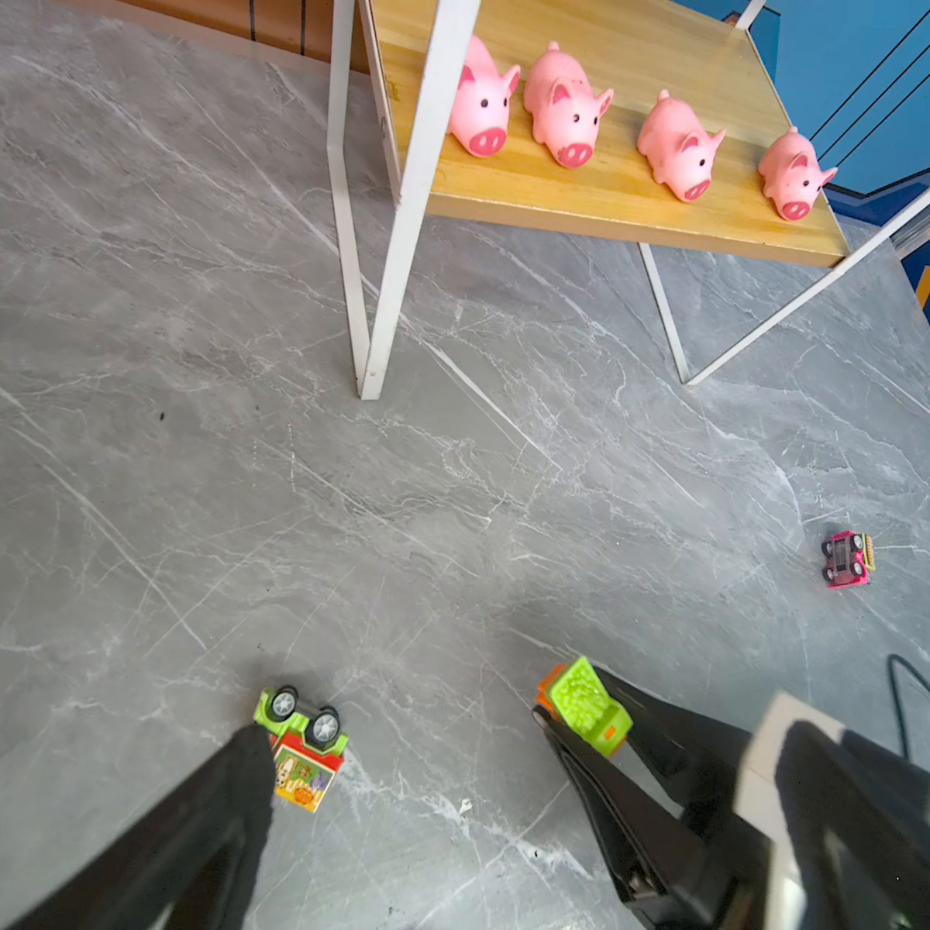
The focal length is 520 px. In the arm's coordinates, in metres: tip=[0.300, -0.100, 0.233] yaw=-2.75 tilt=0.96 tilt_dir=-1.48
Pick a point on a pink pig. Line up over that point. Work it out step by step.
Pink pig: pixel (562, 101)
Where the gripper would land: (362, 731)
Error right in the picture: about 0.031 m
Error up in the picture: about 0.236 m
Picture right, in the arm's axes = (cos(yaw), sin(yaw)) = (cos(-2.75), sin(-2.75)) = (-0.924, -0.382)
Picture up, in the arm's axes = (-sin(yaw), cos(yaw)) = (0.382, -0.924)
Move = error right * picture right + error up * picture up = 0.031 * (-0.924, -0.382) + 0.236 * (0.382, -0.924) = (0.062, -0.230) m
Goal = tip + move = (0.300, -0.100) + (0.062, -0.230) = (0.362, -0.330) m
Length of the move = sqrt(0.062^2 + (-0.230)^2) = 0.238 m
Lined up to begin with (within 0.02 m)? 0.238 >= 0.02, so no
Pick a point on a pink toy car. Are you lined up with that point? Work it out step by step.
Pink toy car: pixel (852, 550)
Where the gripper would land: (362, 731)
Error right in the picture: about 0.387 m
Error up in the picture: about 0.125 m
Picture right, in the arm's axes = (cos(yaw), sin(yaw)) = (cos(-2.75), sin(-2.75)) = (-0.924, -0.382)
Picture up, in the arm's axes = (-sin(yaw), cos(yaw)) = (0.382, -0.924)
Move = error right * picture right + error up * picture up = 0.387 * (-0.924, -0.382) + 0.125 * (0.382, -0.924) = (-0.310, -0.263) m
Goal = tip + move = (0.300, -0.100) + (-0.310, -0.263) = (-0.010, -0.363) m
Length of the move = sqrt((-0.310)^2 + (-0.263)^2) = 0.407 m
Lined up (within 0.02 m)? 0.407 >= 0.02, so no
